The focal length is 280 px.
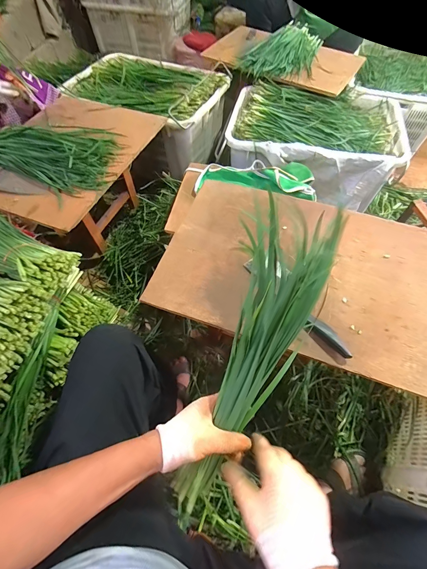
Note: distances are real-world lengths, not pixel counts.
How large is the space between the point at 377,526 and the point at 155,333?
77.3 cm

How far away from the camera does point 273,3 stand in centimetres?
137.9

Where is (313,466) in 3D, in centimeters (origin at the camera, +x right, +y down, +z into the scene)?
(27.7, 50.4, 76.3)

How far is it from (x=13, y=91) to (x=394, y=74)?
1.763m

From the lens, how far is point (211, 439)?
0.368 meters

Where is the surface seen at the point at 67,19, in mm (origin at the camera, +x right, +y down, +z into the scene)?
(-951, -1723, 1789)

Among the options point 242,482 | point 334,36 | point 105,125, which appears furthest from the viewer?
point 334,36

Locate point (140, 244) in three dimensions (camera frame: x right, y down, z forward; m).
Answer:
(-0.284, -0.156, 1.067)

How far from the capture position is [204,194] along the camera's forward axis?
77.8cm

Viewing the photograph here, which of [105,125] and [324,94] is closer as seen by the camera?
[105,125]

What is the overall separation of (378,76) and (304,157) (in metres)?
0.876

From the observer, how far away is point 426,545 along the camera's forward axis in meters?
0.361

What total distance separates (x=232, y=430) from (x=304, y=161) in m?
0.973

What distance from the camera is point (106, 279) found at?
112.9 cm

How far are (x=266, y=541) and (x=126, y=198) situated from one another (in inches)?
44.75

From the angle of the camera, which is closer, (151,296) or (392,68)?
(151,296)

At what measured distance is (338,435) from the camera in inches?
32.21

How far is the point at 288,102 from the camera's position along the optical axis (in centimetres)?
113.1

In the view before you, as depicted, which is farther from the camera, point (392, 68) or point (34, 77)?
point (392, 68)

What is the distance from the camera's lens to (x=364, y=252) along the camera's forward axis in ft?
2.183

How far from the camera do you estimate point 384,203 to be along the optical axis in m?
1.302

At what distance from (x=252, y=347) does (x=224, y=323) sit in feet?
0.717

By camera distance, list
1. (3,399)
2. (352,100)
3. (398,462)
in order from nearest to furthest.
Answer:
(3,399), (398,462), (352,100)
